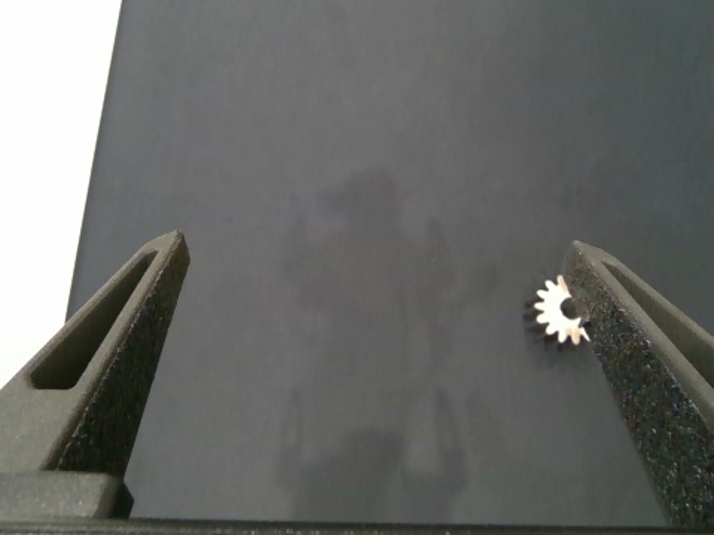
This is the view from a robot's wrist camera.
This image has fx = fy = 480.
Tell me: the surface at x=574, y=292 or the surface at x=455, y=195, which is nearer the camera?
the surface at x=574, y=292

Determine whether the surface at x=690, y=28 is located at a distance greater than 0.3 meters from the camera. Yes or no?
yes

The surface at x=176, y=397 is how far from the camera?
0.368 meters

